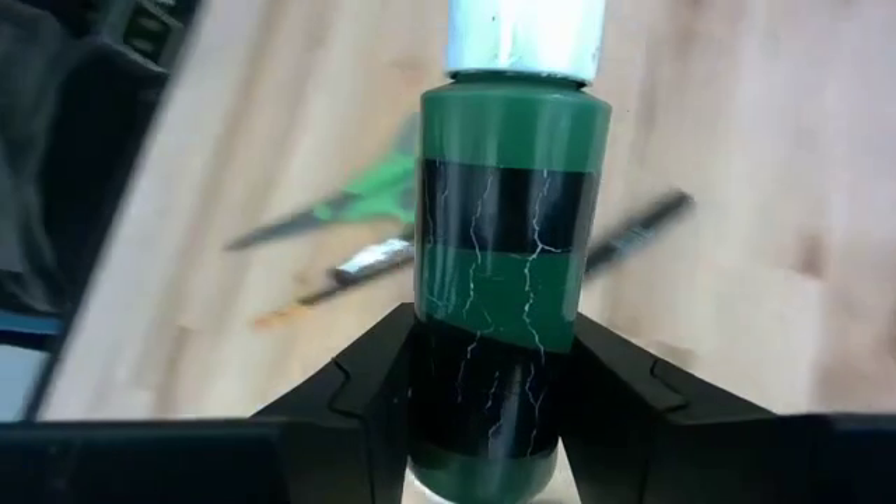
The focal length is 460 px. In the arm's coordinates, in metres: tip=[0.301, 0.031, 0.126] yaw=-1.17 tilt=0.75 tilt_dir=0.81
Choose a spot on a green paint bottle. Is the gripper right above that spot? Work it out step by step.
Green paint bottle: pixel (514, 266)
Spot straight below the gripper: (490, 326)
Error right in the image ≈ 0.014 m
Error up in the image ≈ 0.004 m
Image right, in the arm's axes = (cos(yaw), sin(yaw)) = (cos(-1.17), sin(-1.17)) = (0.390, -0.921)
Image up, in the arm's axes = (-sin(yaw), cos(yaw)) = (0.921, 0.390)
Move = error right · image right + error up · image up = 0.014 · (0.390, -0.921) + 0.004 · (0.921, 0.390) = (0.009, -0.011) m
New position = tip + move = (0.301, 0.031) + (0.009, -0.011) = (0.310, 0.020) m
Length of the move = √(0.009² + (-0.011)²) = 0.014 m
Lined up (within 0.02 m)? 0.014 < 0.02, so yes
